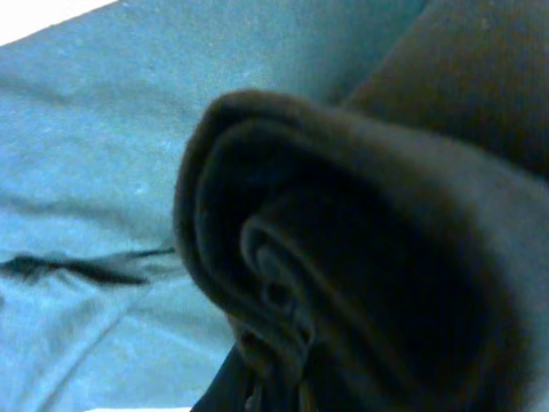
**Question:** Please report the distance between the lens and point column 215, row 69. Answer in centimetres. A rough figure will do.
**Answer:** It's 15 cm away.

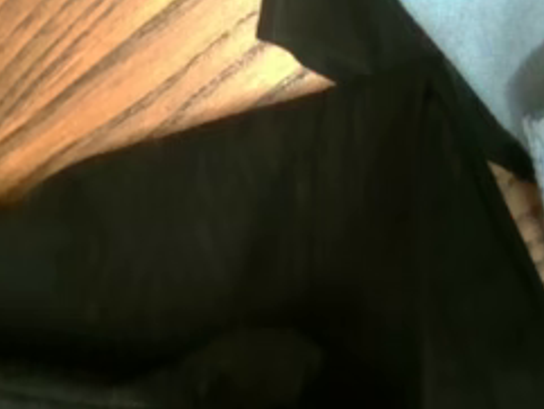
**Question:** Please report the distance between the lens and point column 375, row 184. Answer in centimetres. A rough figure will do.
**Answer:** It's 15 cm away.

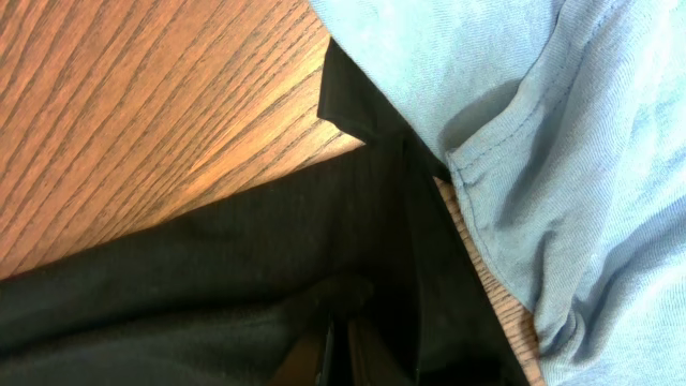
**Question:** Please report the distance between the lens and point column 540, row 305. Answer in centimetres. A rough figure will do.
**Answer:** It's 14 cm away.

